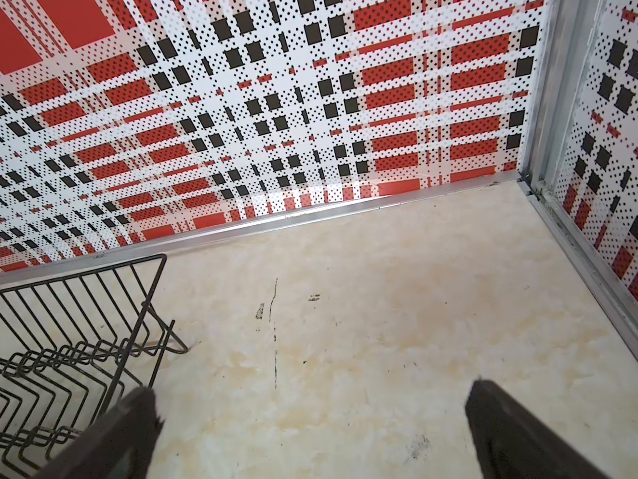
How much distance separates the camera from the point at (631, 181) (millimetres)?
348 millimetres
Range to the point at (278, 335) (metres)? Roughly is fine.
0.41 metres
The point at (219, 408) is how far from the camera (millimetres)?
365 millimetres
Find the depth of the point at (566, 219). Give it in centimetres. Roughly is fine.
46 centimetres
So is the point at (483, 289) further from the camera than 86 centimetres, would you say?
No
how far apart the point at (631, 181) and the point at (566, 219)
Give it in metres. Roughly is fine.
0.12 metres
